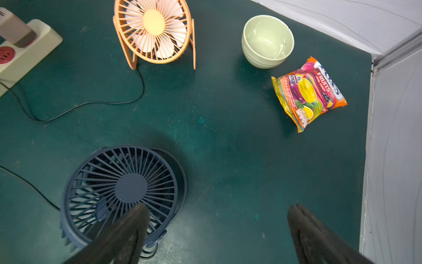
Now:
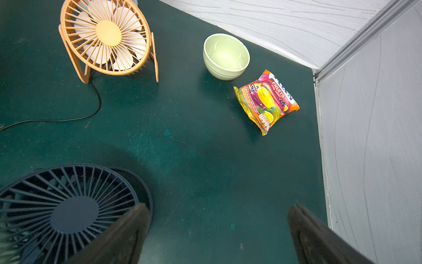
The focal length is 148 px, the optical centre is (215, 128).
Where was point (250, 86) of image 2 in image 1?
[291, 76]
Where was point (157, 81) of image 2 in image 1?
[194, 68]
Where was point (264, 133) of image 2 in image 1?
[300, 130]
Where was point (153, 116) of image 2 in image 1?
[189, 103]
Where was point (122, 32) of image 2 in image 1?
[165, 20]
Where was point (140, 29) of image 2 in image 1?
[181, 16]
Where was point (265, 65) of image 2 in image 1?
[312, 49]
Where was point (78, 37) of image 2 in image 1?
[129, 27]
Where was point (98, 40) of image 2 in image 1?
[145, 30]
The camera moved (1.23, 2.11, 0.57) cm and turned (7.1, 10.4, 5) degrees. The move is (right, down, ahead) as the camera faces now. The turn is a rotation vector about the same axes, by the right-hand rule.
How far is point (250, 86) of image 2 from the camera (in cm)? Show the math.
Match in image 1: (291, 76)
Lens distortion: small
With the camera's turn undone = (291, 76) rotated by (-7.1, -10.4, -5) degrees = (254, 94)
Shift in y = 94 − 86 = 8 px, too small to triangulate
Depth by eye ≈ 36.9 cm
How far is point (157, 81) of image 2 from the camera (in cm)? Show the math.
Match in image 1: (194, 68)
Lens distortion: small
With the camera's turn undone = (194, 68) rotated by (-7.1, -10.4, -5) degrees = (163, 89)
Shift in y = 89 − 81 = 8 px, too small to triangulate
Depth by eye ≈ 34.4 cm
